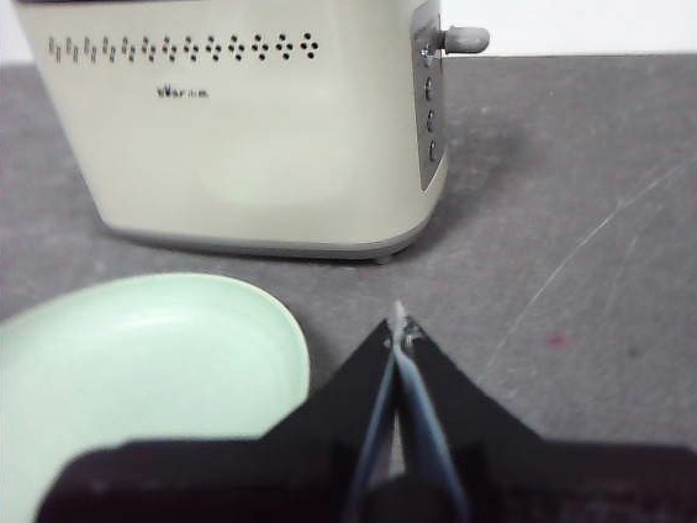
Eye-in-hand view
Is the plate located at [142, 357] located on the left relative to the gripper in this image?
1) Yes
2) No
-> 1
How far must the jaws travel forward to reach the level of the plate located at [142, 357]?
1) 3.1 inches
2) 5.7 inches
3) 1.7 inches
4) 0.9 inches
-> 2
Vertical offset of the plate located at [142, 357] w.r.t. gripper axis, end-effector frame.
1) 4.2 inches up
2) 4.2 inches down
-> 2
